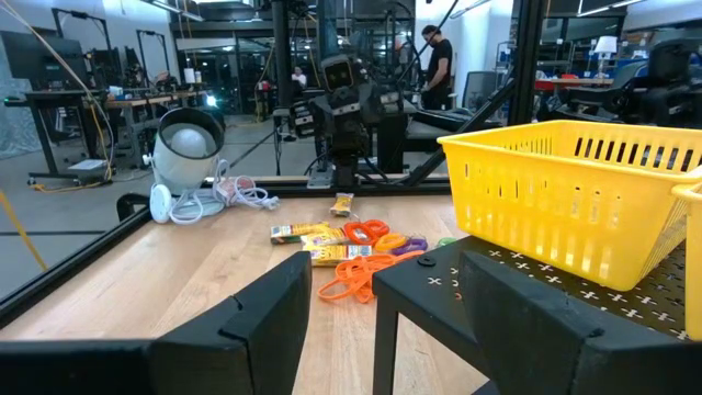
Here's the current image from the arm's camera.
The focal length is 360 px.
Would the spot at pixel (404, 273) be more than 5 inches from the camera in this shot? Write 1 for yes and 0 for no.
1
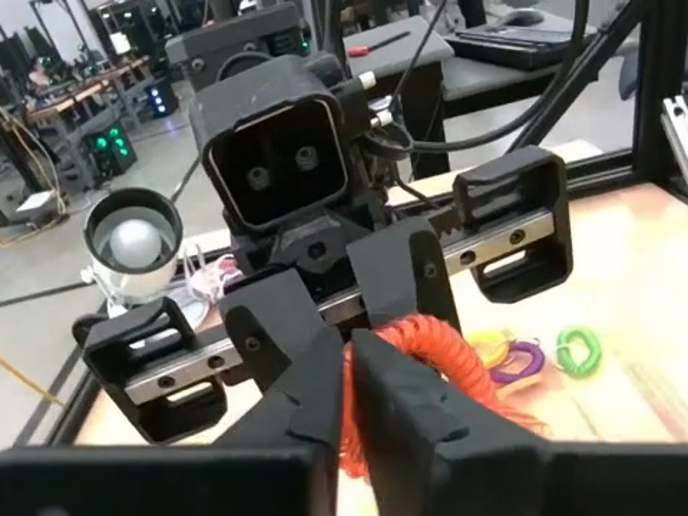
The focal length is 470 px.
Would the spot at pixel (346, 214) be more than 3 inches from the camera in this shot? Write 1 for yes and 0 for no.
1
